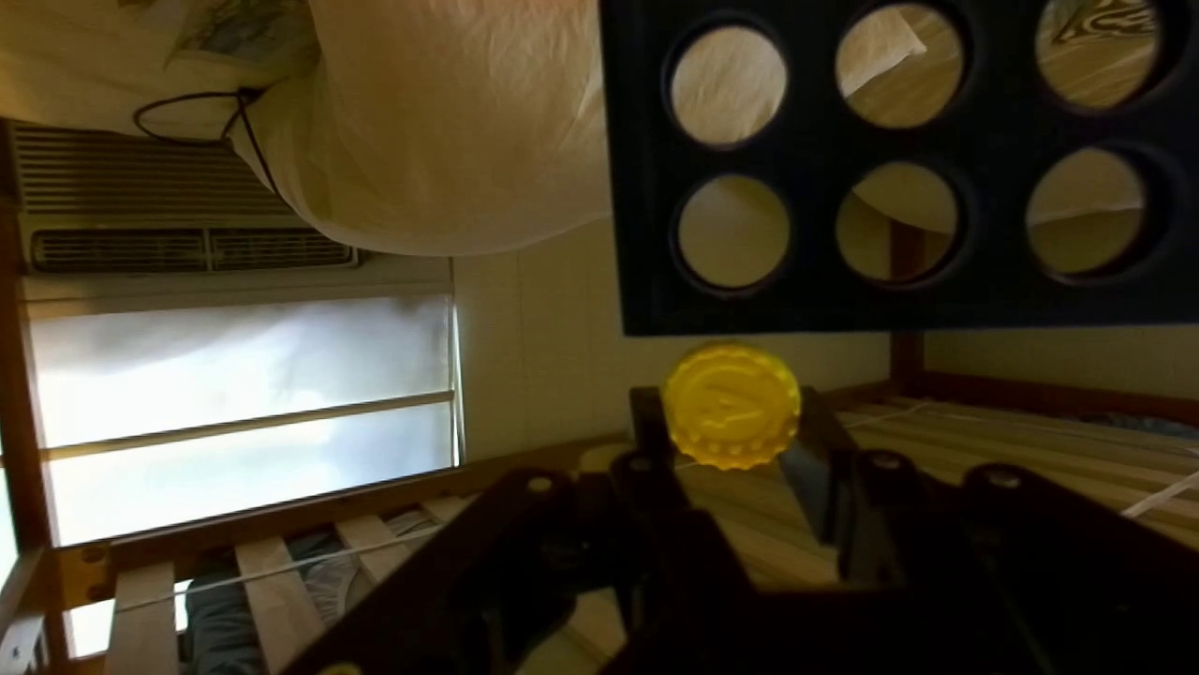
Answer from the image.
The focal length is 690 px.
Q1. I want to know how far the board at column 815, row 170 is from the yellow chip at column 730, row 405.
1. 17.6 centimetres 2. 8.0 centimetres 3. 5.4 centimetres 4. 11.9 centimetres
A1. 3

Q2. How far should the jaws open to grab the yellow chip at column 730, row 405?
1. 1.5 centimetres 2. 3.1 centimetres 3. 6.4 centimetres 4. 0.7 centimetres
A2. 2

